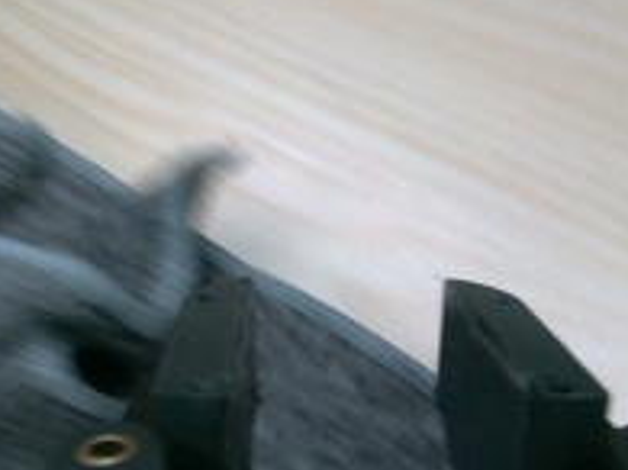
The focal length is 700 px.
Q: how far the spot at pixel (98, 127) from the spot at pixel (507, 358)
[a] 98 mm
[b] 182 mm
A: [b]
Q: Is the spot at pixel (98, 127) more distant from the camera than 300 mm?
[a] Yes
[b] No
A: [b]
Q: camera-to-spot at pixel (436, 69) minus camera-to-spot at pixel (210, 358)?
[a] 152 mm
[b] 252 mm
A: [a]
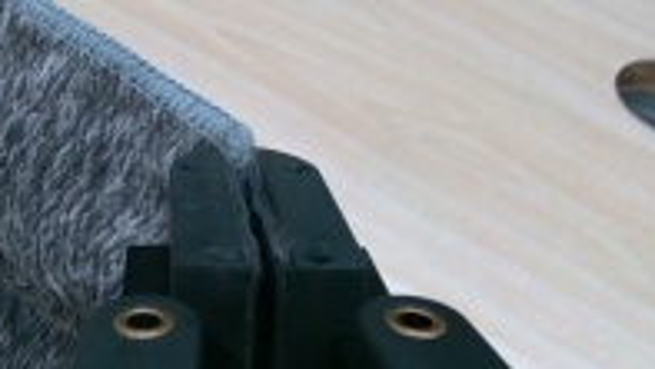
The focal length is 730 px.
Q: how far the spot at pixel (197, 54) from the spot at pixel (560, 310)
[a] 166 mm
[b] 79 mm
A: [a]
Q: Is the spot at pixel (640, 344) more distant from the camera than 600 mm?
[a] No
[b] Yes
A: [a]
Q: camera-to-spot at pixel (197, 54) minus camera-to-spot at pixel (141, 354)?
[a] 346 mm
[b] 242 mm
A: [b]
